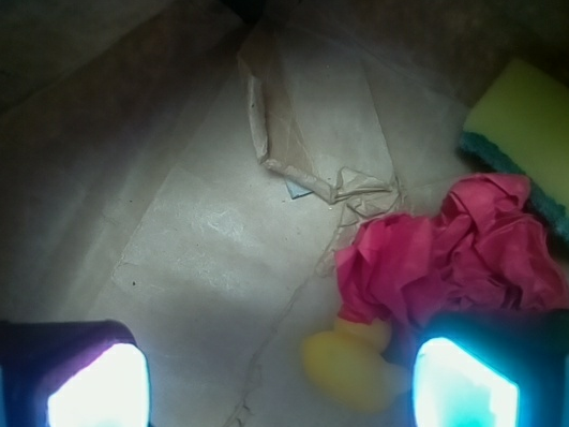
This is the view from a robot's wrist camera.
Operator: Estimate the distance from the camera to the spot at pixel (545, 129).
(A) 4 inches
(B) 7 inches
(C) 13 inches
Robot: A
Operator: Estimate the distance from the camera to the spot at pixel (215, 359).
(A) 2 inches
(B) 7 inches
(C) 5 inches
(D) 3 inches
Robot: C
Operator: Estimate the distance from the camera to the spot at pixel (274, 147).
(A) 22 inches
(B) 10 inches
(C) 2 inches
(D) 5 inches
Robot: D
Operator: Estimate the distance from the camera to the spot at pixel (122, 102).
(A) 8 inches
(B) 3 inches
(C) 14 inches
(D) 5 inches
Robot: D
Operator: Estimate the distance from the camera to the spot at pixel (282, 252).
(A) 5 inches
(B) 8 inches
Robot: A
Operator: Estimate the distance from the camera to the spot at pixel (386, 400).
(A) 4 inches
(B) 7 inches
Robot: A
